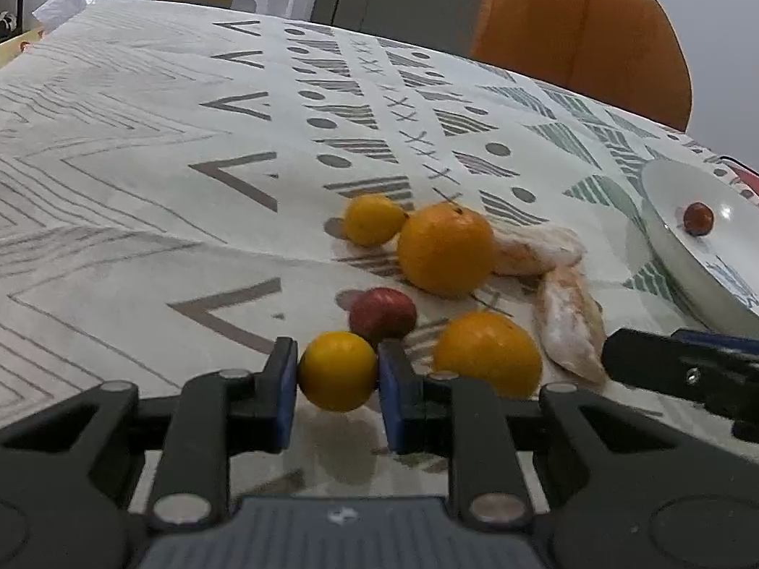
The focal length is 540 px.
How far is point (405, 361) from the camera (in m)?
0.126
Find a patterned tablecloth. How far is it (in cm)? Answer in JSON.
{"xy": [72, 203], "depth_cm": 21.4}
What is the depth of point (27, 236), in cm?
19.2
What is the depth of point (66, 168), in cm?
23.0
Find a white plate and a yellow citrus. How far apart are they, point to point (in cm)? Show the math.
White plate: pixel (738, 261), depth ≈ 33.7 cm
Yellow citrus: pixel (337, 371), depth ≈ 13.6 cm
Offset across the image ≈ 31.2 cm
Depth offset = 33.7 - 13.6 = 20.1 cm
Distance = √(offset across the image² + depth offset²) = √(31.2² + 20.1²) = 37.1 cm
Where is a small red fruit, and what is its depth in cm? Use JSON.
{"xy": [698, 219], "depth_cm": 33.6}
